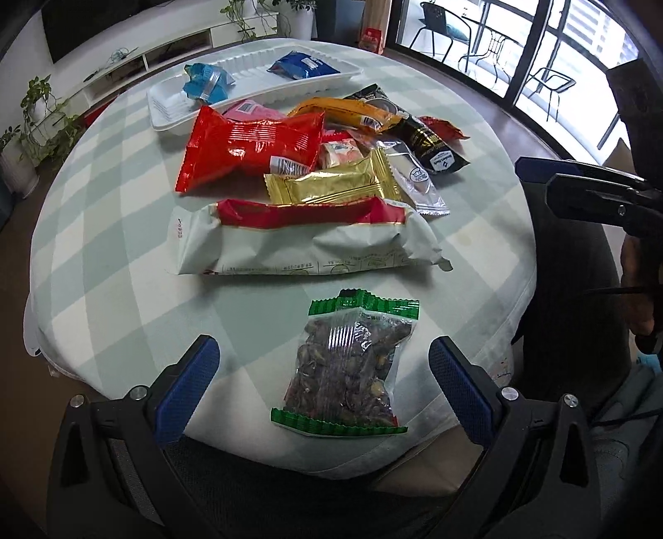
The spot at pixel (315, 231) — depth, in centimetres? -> Somewhere near 15.2 cm.
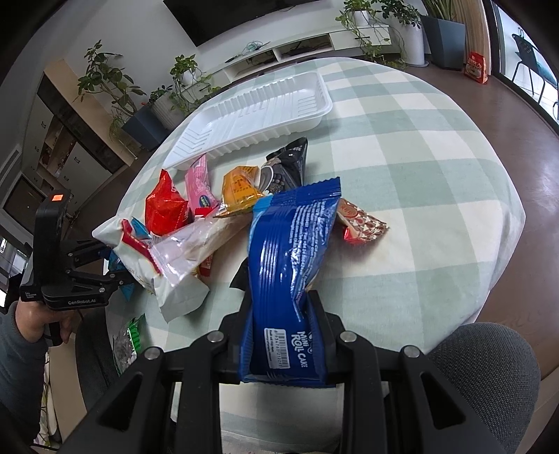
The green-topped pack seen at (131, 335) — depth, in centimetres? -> Somewhere near 16.9 cm.
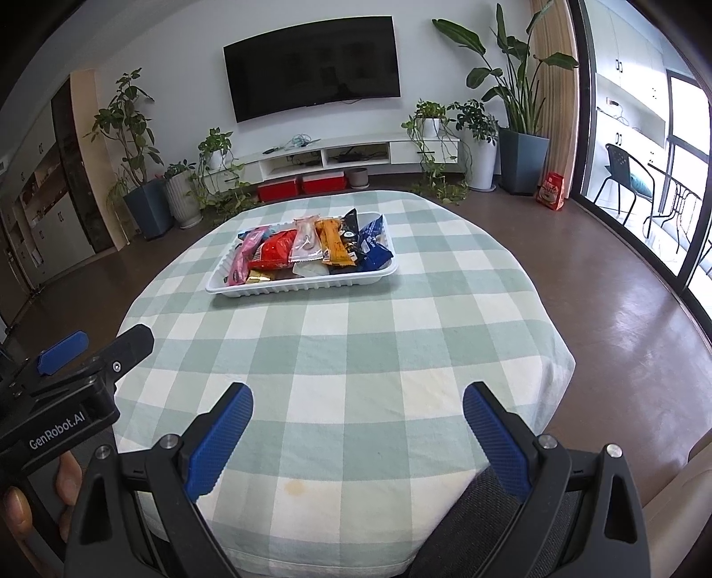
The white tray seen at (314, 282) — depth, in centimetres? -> Somewhere near 35.1 cm.
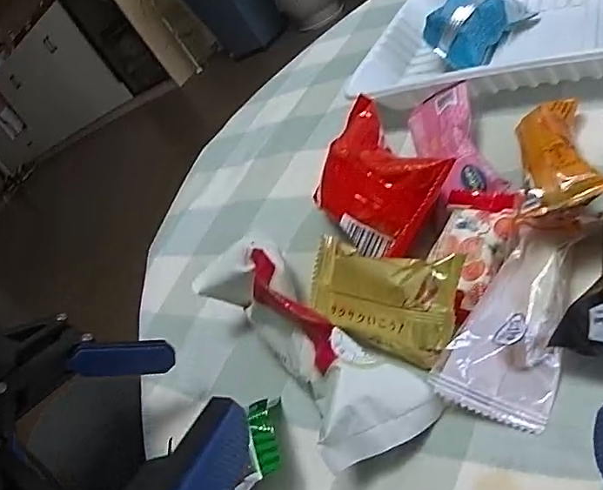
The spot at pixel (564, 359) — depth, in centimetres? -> Somewhere near 17.9 cm.
